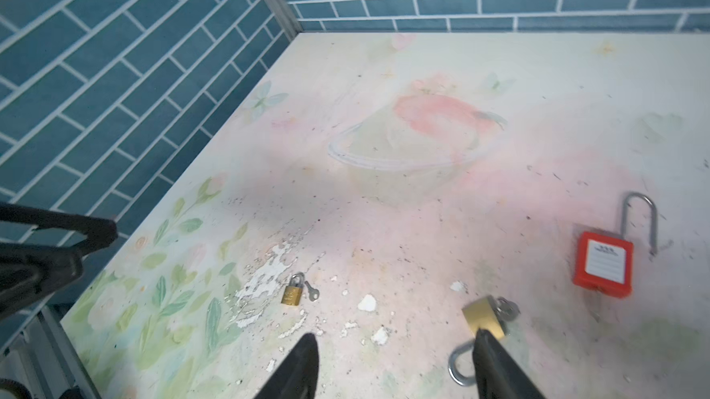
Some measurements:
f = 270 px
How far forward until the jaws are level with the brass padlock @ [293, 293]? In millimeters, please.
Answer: Roughly 182 mm.
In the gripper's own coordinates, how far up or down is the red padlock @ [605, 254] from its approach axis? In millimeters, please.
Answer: You'd move 70 mm down.
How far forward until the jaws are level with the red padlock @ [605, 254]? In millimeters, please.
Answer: Roughly 129 mm.
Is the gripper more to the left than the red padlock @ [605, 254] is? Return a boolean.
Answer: true
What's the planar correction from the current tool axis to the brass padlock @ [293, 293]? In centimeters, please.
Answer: It's 11.8 cm left and 16.7 cm down.
